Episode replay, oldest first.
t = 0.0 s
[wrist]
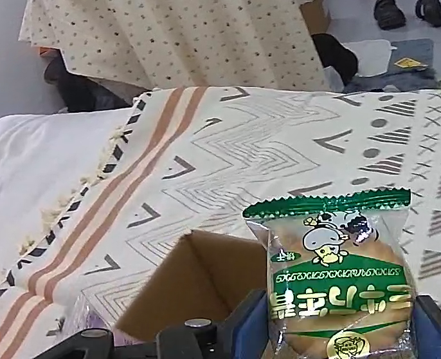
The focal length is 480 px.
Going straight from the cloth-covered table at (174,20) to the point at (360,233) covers 29 inches.
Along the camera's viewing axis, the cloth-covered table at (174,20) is 32 inches out.
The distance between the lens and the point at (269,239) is 6 inches.
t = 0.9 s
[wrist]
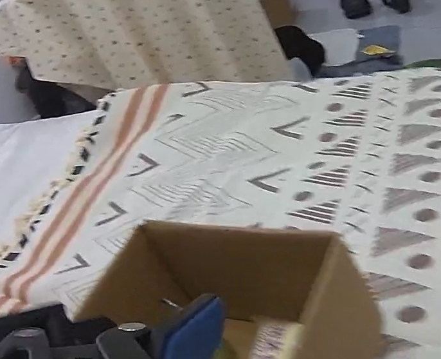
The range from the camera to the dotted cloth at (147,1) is 31 inches.
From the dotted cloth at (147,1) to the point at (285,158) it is 18 inches.
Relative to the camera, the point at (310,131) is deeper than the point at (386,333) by 10 inches.
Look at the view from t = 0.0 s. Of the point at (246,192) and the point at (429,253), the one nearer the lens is the point at (429,253).
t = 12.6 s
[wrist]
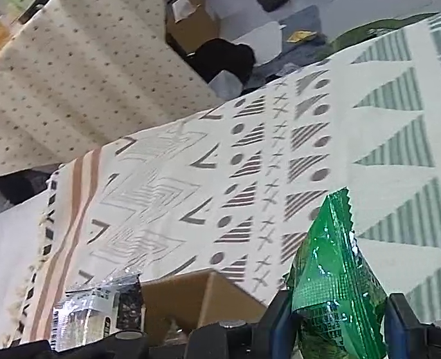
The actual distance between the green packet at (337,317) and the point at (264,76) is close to 61 inches.
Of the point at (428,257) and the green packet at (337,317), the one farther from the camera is the point at (428,257).
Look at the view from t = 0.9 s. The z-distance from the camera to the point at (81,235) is 22 inches.
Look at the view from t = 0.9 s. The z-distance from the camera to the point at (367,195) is 16 inches.
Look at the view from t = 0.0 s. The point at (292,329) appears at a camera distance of 5 inches.
